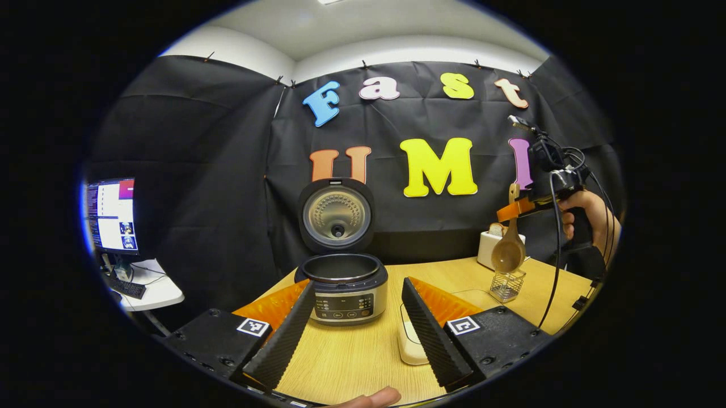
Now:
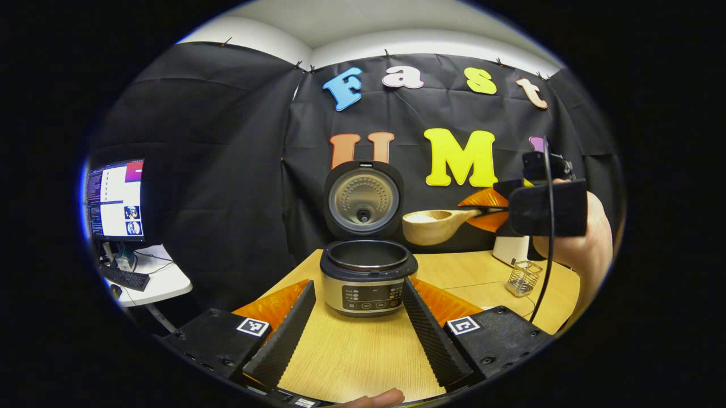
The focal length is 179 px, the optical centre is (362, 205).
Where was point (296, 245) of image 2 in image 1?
[282, 259]
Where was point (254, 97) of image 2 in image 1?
[237, 115]
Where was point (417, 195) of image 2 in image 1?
[394, 207]
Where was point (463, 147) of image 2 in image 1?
[439, 156]
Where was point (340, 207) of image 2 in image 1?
[314, 223]
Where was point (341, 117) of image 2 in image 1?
[320, 133]
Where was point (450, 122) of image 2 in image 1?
[426, 131]
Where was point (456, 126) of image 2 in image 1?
[432, 135]
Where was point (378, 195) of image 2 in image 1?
[350, 210]
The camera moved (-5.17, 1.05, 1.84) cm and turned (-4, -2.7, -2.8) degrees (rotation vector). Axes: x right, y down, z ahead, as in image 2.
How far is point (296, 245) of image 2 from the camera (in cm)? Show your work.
Same point in image 1: (282, 259)
Lens distortion: too large to triangulate
Depth ~ 89.7 cm
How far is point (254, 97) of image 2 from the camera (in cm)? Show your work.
Same point in image 1: (237, 115)
Lens distortion: too large to triangulate
Depth ~ 64.9 cm
